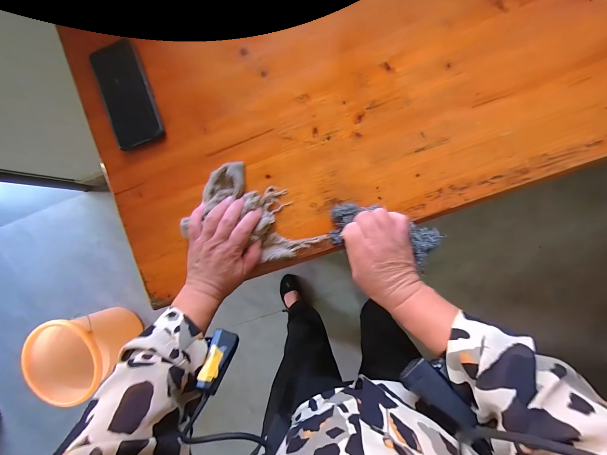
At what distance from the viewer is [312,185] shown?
403mm

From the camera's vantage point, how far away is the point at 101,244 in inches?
55.38

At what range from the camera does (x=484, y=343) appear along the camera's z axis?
0.259 metres

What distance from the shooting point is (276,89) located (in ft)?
1.332

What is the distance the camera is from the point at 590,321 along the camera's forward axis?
0.942 metres

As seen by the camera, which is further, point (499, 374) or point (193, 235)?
point (193, 235)

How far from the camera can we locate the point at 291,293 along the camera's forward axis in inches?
43.10

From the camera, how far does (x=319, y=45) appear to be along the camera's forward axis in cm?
40.0

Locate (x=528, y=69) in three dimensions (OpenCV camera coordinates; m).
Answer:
(0.304, -0.214, 0.365)

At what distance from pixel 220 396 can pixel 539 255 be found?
1.302 metres

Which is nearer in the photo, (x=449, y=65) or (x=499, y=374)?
(x=499, y=374)

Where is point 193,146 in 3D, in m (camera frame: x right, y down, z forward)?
(-0.172, -0.127, 0.423)

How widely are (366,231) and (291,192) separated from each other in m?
0.131

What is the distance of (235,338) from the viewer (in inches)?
14.02

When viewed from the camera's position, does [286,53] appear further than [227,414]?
No

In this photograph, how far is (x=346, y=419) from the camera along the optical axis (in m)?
0.245

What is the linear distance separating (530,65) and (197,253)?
1.707ft

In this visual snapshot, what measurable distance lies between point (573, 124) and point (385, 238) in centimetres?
30.3

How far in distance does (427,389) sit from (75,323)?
118.4 cm

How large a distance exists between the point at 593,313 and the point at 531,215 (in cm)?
38.3

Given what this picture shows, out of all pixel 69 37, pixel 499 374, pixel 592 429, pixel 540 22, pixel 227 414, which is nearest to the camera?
pixel 592 429

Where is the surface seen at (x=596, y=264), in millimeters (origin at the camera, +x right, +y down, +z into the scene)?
(1010, 129, 933)

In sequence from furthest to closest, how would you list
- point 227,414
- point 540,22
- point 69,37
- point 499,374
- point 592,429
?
point 227,414
point 69,37
point 540,22
point 499,374
point 592,429
